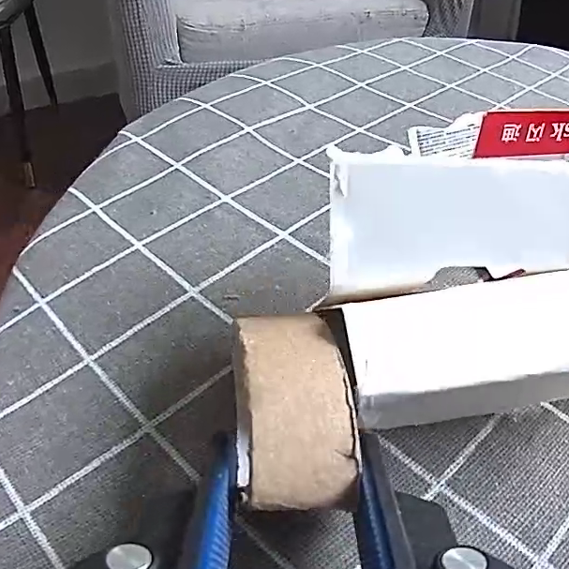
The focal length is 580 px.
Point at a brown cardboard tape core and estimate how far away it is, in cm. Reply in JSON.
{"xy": [297, 411], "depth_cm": 11.3}
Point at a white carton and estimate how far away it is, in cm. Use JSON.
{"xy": [495, 355], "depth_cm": 12.4}
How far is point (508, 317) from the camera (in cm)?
12.8
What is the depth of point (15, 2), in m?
1.00
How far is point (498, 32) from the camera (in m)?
1.43
